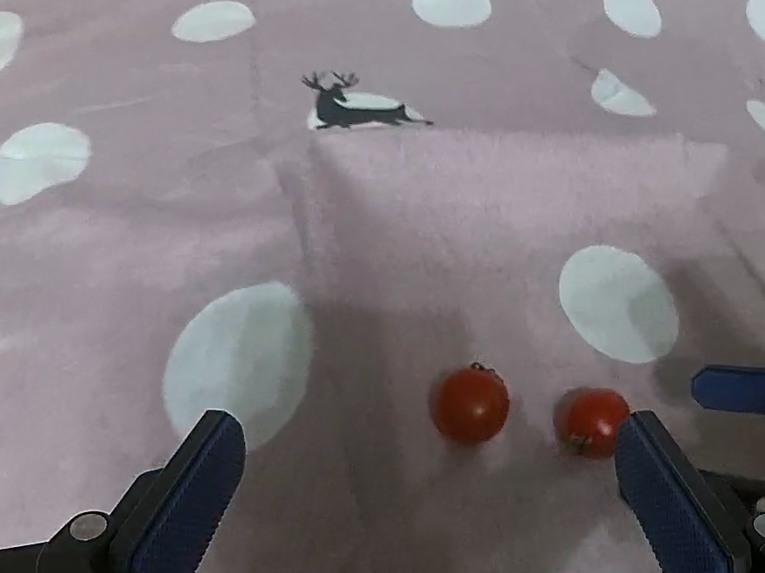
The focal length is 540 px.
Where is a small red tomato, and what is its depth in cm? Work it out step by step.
Location: (471, 399)
Opposite edges: (454, 440), (489, 369)
Span in the image = sqrt((489 - 454)^2 + (440 - 369)^2) = 79 px
Physical span ≈ 3.0 cm
Depth = focal length * physical span / span in the image = 540 * 3.0 / 79 = 20.5 cm
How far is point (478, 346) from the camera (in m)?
0.230
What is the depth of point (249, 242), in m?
0.222
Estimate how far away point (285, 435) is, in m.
0.168
